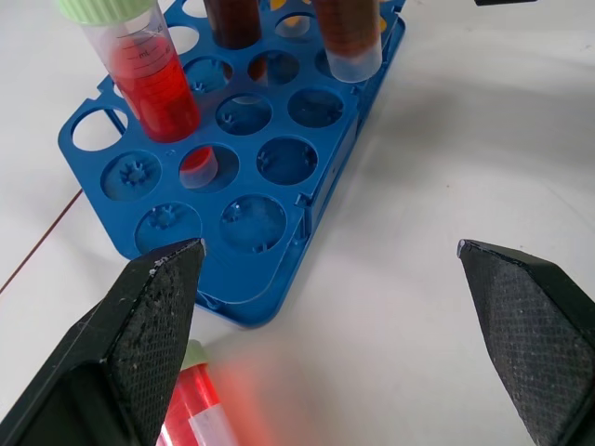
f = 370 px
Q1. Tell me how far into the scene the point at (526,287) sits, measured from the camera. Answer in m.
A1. 0.073 m

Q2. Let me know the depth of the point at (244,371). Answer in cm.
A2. 17.2 cm

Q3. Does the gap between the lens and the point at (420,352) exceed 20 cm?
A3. No

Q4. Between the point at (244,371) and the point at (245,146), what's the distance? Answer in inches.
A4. 4.2 in

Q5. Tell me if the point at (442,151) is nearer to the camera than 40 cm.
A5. Yes

